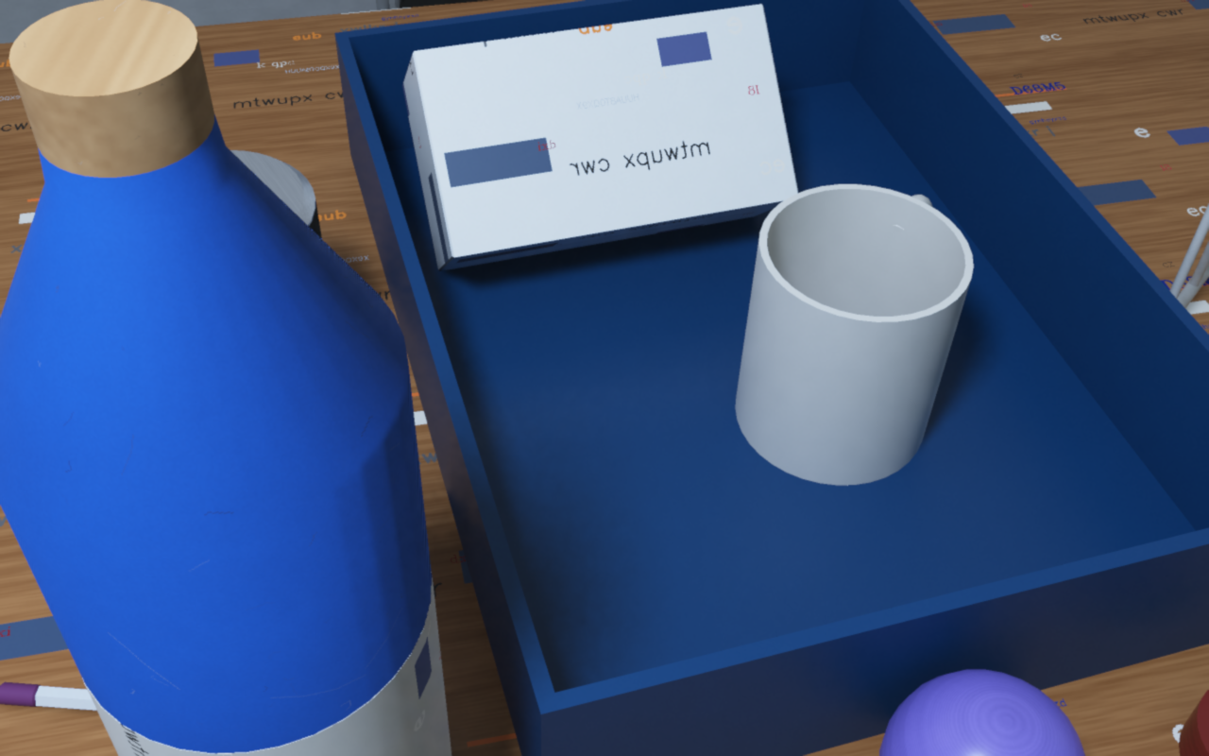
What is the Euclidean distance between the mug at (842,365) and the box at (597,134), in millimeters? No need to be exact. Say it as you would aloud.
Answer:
one hundred seventy-one millimetres
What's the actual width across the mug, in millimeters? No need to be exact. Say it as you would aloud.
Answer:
eighty-one millimetres
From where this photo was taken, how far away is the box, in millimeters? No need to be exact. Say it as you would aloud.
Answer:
six hundred three millimetres
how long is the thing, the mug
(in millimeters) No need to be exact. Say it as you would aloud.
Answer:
one hundred twenty-five millimetres
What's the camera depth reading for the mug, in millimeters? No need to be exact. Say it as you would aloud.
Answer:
five hundred nine millimetres
